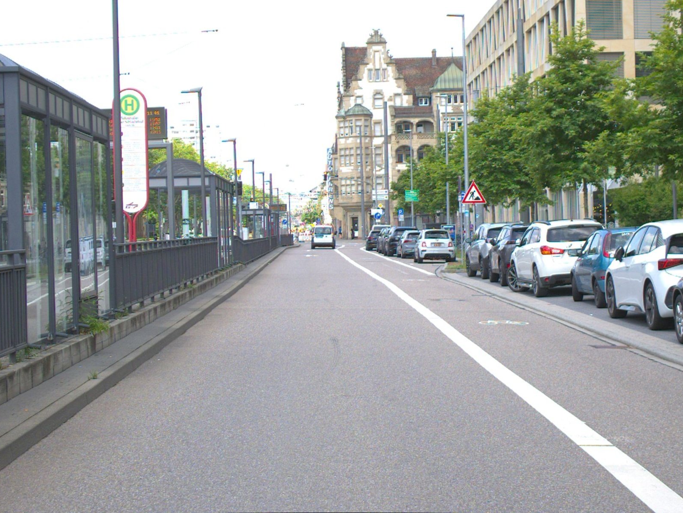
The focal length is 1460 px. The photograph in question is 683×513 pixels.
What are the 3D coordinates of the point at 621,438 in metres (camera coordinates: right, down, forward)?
(2.07, 1.34, 10.84)

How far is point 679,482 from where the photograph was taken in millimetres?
8941

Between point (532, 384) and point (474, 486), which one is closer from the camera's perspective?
point (474, 486)

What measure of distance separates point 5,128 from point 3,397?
5.51 m

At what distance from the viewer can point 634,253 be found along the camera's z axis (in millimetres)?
22879

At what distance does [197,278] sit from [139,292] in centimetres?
849

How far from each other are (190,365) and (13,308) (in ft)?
14.5

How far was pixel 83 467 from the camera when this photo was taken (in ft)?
30.9

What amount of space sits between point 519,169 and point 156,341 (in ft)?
143

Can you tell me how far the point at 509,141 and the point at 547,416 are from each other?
1956 inches

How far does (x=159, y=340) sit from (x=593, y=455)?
915 cm

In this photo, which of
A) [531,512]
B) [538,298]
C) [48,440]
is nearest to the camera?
[531,512]

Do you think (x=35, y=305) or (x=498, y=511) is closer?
(x=498, y=511)

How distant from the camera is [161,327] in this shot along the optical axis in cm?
2068

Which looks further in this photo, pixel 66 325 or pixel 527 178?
pixel 527 178

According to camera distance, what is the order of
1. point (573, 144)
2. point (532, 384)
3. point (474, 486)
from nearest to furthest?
point (474, 486) < point (532, 384) < point (573, 144)

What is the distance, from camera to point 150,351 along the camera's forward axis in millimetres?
16915

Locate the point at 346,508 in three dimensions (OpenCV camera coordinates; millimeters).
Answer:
(28, 1388, 8142)

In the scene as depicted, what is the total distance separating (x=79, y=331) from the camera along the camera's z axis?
15720mm

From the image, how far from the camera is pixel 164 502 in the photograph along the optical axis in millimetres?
8217

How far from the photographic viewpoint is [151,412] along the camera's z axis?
12190 mm

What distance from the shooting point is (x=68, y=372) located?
13.6m

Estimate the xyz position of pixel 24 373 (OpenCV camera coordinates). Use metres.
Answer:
(-2.58, 0.95, 11.93)
